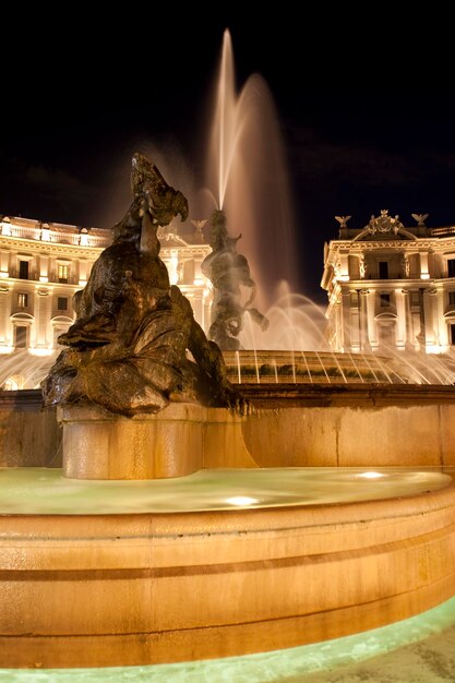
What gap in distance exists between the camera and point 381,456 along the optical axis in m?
7.49

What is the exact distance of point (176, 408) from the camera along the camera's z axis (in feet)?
19.2

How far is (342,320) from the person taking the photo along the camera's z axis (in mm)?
56281

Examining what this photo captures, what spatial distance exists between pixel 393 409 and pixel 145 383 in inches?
128

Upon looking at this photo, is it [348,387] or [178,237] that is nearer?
[348,387]

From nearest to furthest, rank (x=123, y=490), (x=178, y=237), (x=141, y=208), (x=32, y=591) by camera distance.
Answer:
(x=32, y=591) → (x=123, y=490) → (x=141, y=208) → (x=178, y=237)

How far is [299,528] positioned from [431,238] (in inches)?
2196

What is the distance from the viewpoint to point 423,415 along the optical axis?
7559mm

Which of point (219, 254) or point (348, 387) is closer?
point (348, 387)

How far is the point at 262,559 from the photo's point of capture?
3.57m

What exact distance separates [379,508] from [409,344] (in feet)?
173

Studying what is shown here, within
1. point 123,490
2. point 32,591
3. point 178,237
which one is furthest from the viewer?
point 178,237

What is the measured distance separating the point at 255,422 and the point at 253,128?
71.7 feet

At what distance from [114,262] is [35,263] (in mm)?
52661

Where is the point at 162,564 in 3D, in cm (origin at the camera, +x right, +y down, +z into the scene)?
(-34, 115, 343)

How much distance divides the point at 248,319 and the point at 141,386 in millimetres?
9217

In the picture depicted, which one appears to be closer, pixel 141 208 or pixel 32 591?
pixel 32 591

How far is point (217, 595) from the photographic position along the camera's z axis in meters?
3.43

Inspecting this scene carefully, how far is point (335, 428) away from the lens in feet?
24.5

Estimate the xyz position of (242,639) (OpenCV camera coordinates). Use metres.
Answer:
(0.08, 1.53, 3.42)

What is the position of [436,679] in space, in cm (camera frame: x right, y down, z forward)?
(102, 164, 324)

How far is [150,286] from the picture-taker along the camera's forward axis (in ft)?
20.4

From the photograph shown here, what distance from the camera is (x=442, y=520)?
4.38 m
